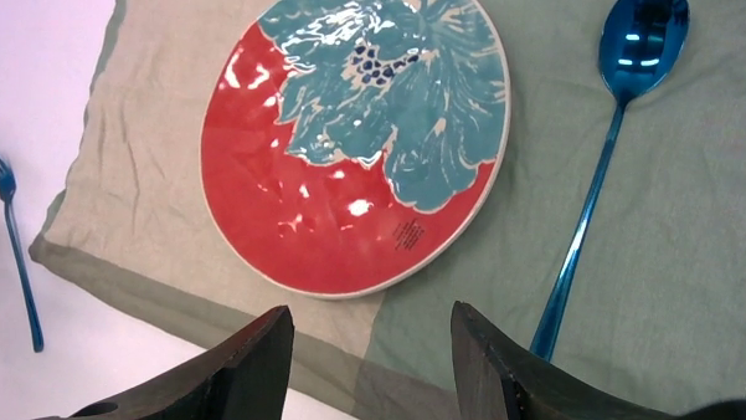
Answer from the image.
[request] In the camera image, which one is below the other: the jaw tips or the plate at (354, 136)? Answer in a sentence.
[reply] The jaw tips appear below the plate at (354, 136) in the camera image.
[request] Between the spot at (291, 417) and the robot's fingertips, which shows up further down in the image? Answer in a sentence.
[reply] The spot at (291, 417) is further down in the image.
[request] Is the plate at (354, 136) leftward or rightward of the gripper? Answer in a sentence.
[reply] From the hand's current position, the plate is to the left.
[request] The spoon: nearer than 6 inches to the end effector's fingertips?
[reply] No.
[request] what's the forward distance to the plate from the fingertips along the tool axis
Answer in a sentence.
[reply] The approach depth from the fingertips to the plate is about 6.9 inches.
